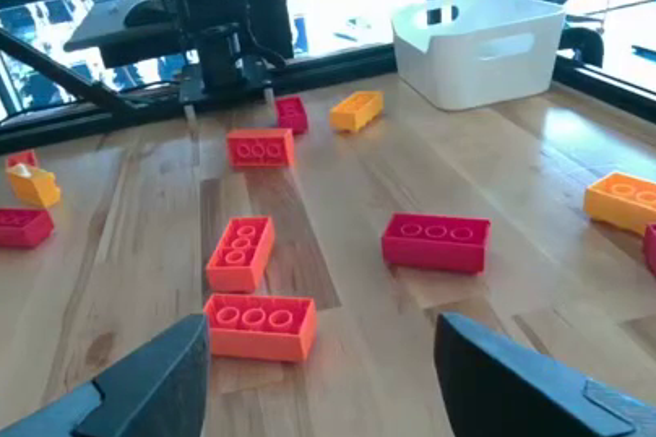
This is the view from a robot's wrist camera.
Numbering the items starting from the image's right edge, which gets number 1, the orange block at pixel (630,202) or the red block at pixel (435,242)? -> the orange block
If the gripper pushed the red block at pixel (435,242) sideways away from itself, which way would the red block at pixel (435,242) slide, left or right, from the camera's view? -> right
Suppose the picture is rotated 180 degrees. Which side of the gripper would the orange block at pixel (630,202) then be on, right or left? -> left
